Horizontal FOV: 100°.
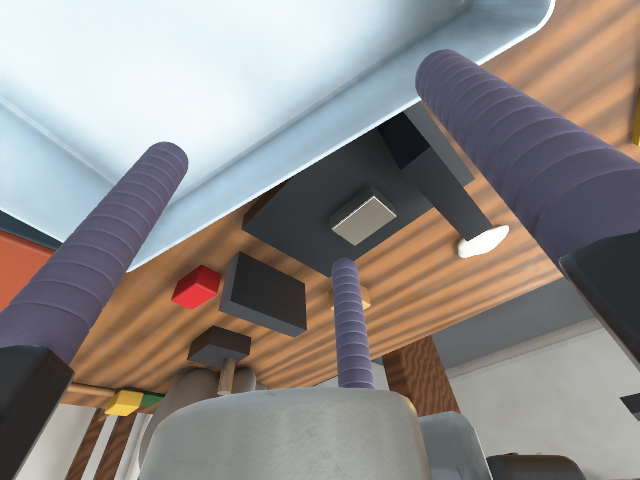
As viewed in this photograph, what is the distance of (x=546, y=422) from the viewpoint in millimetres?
2153

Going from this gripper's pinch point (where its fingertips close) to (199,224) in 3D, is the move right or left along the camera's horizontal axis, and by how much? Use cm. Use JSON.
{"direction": "left", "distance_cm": 8.0}

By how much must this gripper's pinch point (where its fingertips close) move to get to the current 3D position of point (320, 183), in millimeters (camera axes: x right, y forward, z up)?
(3, 91, 17)

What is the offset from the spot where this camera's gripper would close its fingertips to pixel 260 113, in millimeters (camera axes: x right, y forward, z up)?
(-42, 66, 65)

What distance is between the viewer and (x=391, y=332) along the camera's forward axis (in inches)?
18.91

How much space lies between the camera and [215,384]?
1.695 ft

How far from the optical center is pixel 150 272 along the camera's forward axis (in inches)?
12.75

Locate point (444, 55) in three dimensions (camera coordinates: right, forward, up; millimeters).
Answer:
(40, 88, 60)

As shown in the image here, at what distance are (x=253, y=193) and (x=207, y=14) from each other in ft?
0.359

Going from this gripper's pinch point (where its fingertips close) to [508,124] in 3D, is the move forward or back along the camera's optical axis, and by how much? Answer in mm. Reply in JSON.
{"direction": "back", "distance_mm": 83}

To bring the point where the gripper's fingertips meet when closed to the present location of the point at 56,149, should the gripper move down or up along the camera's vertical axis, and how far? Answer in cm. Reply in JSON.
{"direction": "up", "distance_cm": 3.8}

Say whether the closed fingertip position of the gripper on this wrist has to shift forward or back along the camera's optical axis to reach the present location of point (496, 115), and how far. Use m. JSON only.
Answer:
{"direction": "back", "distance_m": 0.080}

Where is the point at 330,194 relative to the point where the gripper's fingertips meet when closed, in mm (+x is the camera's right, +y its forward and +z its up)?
(12, 100, 9)

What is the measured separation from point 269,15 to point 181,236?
15.2 centimetres

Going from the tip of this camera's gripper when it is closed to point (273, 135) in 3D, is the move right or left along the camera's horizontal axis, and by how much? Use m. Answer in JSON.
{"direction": "left", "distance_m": 0.034}

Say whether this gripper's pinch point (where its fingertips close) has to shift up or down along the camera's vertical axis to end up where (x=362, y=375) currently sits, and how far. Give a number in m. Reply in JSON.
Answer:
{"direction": "down", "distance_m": 0.093}

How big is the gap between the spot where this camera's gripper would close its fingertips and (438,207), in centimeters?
9.1

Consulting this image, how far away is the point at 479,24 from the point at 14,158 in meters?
0.297

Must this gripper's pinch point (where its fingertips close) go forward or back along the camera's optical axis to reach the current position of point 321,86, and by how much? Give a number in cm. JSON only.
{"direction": "forward", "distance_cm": 5.7}

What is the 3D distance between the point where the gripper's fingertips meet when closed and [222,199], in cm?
8.6
